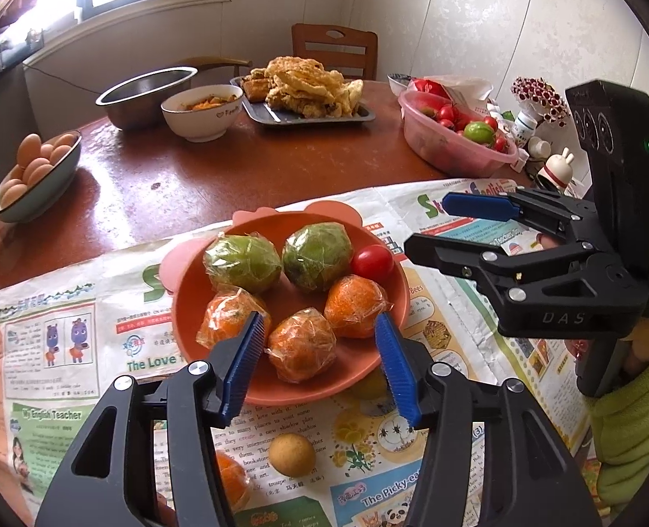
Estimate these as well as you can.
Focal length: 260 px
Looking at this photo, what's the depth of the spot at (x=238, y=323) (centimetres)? ~13.6 cm.
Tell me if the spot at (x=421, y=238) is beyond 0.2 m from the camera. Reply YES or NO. NO.
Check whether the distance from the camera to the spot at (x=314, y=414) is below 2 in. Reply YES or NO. NO.
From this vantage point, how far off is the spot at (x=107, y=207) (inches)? ~8.4 in.
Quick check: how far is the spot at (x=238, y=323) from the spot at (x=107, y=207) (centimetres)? ~22.8 cm.
